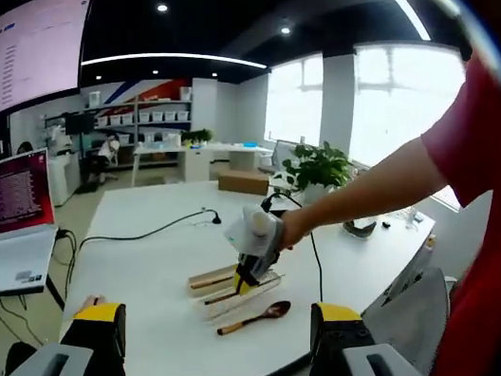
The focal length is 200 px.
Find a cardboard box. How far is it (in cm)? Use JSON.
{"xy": [233, 180], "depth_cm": 117.2}
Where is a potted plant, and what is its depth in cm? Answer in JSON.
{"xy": [320, 169], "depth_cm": 101.2}
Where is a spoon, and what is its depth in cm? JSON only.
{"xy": [277, 310], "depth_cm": 41.1}
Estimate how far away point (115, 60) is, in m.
3.415
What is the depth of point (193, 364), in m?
0.291
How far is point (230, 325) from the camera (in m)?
0.380
